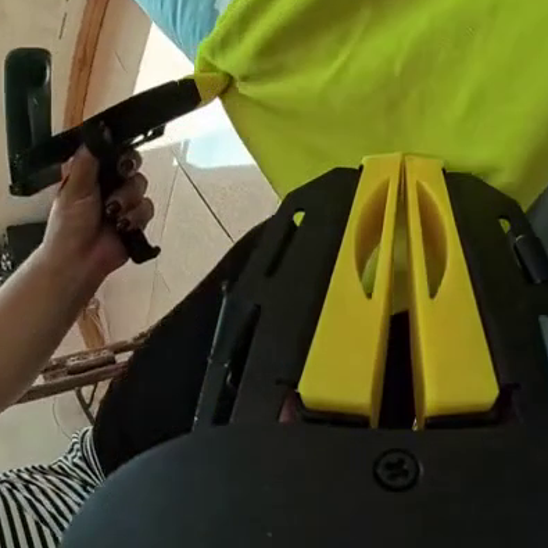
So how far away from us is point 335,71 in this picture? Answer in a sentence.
From the lens, point 335,71 is about 0.248 metres away.
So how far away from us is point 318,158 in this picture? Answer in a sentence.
From the lens, point 318,158 is about 0.276 metres away.
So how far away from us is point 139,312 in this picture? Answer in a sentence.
From the lens, point 139,312 is about 2.854 metres away.
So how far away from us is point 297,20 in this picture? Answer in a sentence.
From the lens, point 297,20 is about 0.250 metres away.
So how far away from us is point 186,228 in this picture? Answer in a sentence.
From the lens, point 186,228 is about 1.975 metres away.
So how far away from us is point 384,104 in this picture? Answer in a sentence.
From the lens, point 384,104 is about 0.227 metres away.
